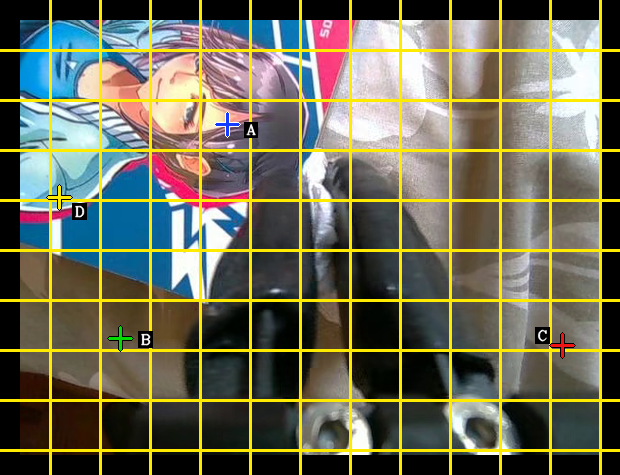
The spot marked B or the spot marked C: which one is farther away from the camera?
the spot marked B
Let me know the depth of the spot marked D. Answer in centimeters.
10.8 centimetres
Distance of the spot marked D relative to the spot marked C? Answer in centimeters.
16.0 centimetres
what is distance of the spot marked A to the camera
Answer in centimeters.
11.2 centimetres
